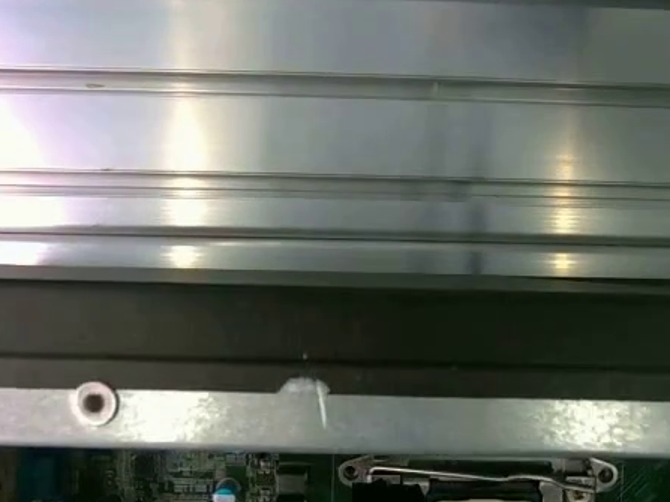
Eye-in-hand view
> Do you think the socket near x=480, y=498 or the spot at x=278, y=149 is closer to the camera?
The closer one is the socket near x=480, y=498.
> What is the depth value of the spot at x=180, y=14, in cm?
Roughly 24.3 cm from the viewpoint.
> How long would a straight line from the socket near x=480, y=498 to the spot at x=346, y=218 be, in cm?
I get 11.9 cm.
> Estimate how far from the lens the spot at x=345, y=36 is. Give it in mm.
Somewhere near 244 mm.
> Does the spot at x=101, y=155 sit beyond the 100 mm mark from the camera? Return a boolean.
True
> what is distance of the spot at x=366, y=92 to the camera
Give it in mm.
About 245 mm.
